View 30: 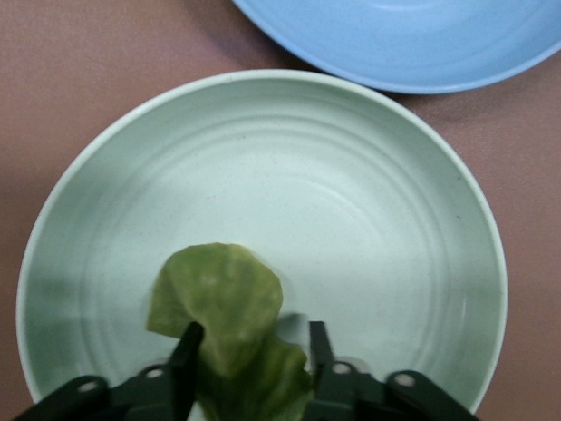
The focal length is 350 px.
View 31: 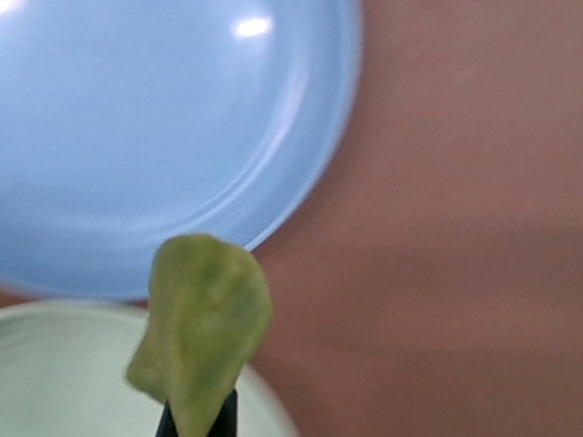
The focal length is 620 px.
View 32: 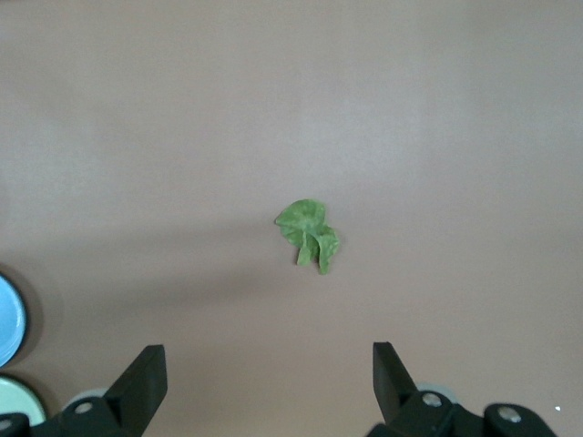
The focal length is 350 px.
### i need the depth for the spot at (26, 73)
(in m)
Estimated at 0.568 m.

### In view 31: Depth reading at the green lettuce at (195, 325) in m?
Around 0.138 m.

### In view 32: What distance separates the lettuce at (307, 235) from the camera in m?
0.581 m, roughly.

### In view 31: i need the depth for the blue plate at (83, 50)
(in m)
It's roughly 0.236 m from the lens.

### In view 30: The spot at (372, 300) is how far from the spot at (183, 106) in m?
I'd say 0.117 m.

